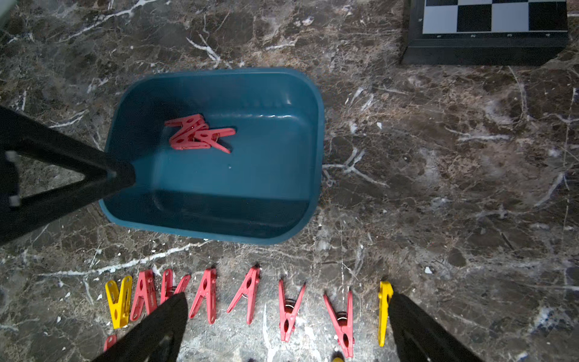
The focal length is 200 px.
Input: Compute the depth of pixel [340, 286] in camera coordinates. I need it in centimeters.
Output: 22.3 cm.
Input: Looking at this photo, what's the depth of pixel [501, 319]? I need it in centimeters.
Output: Looks like 19.2 cm.
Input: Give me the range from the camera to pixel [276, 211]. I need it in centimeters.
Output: I'd estimate 24.6 cm.
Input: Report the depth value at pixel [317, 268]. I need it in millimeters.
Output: 230 mm.
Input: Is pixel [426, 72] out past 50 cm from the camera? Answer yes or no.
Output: no
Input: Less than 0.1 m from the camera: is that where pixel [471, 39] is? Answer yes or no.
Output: no
